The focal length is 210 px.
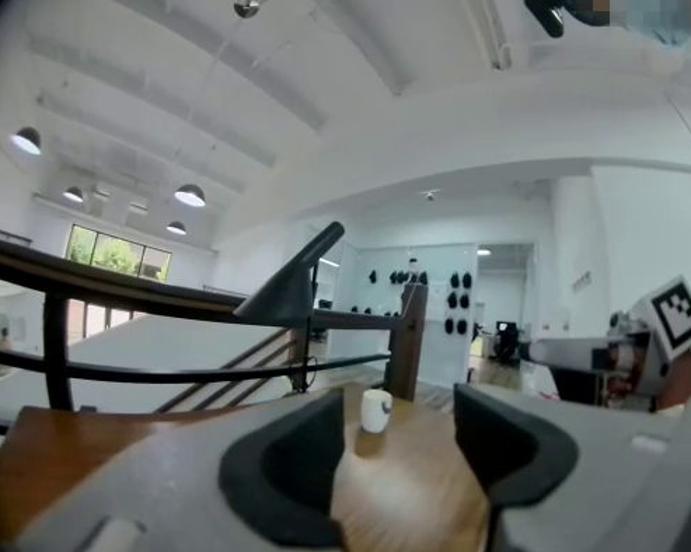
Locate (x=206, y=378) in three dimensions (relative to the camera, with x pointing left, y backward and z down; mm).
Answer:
(450, -598, 313)

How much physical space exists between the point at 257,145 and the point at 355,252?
3.011 m

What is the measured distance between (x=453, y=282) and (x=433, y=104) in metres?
2.721

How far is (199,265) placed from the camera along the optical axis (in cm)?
575.4

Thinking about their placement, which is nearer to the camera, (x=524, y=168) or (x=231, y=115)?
(x=524, y=168)

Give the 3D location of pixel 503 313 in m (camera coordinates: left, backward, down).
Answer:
(-3.115, -3.408, 0.742)

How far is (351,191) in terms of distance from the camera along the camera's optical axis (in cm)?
226.5

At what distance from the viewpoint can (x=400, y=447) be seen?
0.440 m

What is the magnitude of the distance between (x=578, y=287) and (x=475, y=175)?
1.585m

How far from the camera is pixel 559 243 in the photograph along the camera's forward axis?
2045 mm

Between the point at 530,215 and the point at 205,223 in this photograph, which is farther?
the point at 205,223

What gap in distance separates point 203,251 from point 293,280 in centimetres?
665.3

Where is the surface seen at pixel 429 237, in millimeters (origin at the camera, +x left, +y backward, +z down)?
(-1554, -3716, -744)

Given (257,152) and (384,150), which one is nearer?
(384,150)

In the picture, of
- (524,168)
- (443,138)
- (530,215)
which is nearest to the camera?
(524,168)

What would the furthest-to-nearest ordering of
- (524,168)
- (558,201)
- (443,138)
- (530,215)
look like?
1. (530,215)
2. (558,201)
3. (443,138)
4. (524,168)

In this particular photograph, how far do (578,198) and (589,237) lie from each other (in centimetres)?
58.8

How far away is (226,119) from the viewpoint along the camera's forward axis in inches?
123.58

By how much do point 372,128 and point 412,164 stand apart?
1.062m

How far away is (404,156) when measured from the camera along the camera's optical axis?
6.047 ft

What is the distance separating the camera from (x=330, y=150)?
112.09 inches

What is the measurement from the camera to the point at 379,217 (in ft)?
14.898

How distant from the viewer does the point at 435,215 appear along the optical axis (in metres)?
3.714
